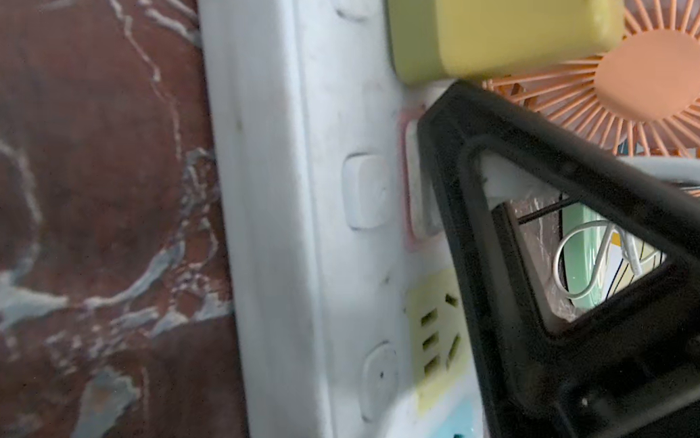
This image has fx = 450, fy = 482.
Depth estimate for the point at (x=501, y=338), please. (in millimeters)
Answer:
Roughly 93 mm from the viewpoint.
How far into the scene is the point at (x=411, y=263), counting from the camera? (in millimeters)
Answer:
116 mm.
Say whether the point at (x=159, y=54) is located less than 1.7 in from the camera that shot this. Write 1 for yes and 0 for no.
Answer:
0
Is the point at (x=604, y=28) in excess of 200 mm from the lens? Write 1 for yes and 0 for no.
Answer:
0
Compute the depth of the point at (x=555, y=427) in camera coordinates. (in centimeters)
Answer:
Roughly 8.5 cm from the viewpoint.
